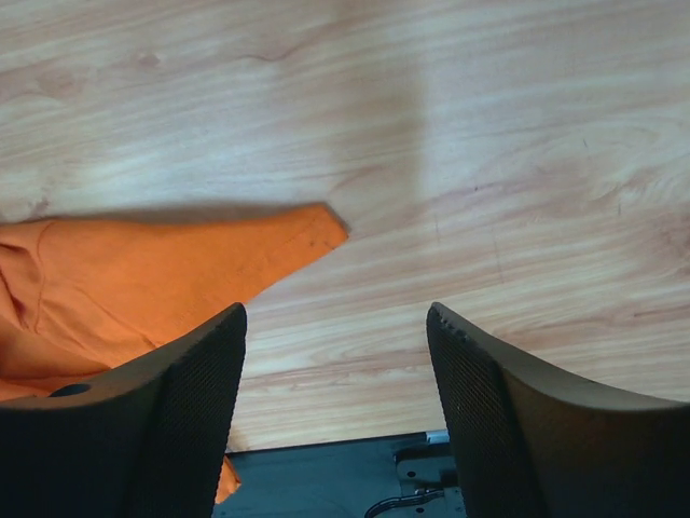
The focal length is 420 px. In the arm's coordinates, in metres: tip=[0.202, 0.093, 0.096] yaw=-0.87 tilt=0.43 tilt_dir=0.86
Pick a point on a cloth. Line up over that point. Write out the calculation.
Cloth: pixel (97, 294)
Going straight down, the gripper lands at: (350, 228)
Gap right in the picture ≈ -0.138 m
Gap up in the picture ≈ -0.033 m
Picture right, in the arm's axes = (cos(yaw), sin(yaw)) = (cos(-0.87), sin(-0.87)) = (0.645, -0.764)
Picture up, in the arm's axes = (-sin(yaw), cos(yaw)) = (0.764, 0.645)
Move = gap right × picture right + gap up × picture up = -0.138 × (0.645, -0.764) + (-0.033) × (0.764, 0.645) = (-0.114, 0.084) m
Goal = tip + move = (0.202, 0.093) + (-0.114, 0.084) = (0.088, 0.177) m
Distance to move = √((-0.114)² + 0.084²) = 0.142 m
Lined up before moving (within 0.02 m)? 0.142 ≥ 0.02, so no
